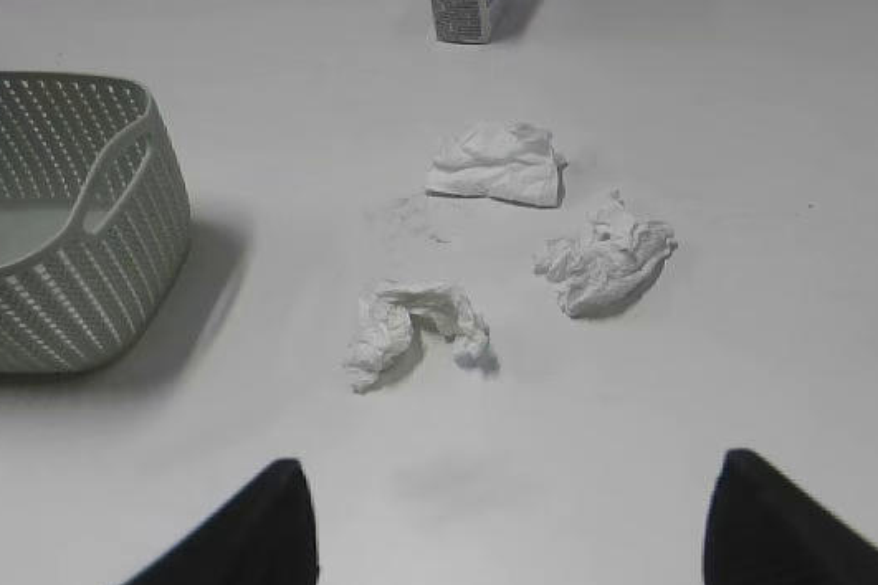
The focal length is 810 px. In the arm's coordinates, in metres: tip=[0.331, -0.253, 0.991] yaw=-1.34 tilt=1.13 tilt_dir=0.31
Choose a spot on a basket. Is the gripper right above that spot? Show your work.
Basket: pixel (75, 283)
Going straight down, the gripper lands: below the picture
Error right in the picture ~ -0.212 m
Error up in the picture ~ 0.205 m
Picture right, in the arm's axes = (cos(yaw), sin(yaw)) = (cos(-1.34), sin(-1.34)) = (0.229, -0.973)
Picture up, in the arm's axes = (-sin(yaw), cos(yaw)) = (0.973, 0.229)
Move = error right * picture right + error up * picture up = -0.212 * (0.229, -0.973) + 0.205 * (0.973, 0.229) = (0.151, 0.253) m
New position = tip + move = (0.331, -0.253) + (0.151, 0.253) = (0.482, 0.000) m
Distance to move = sqrt(0.151**2 + 0.253**2) = 0.295 m
Lined up (within 0.02 m)? 0.295 >= 0.02, so no
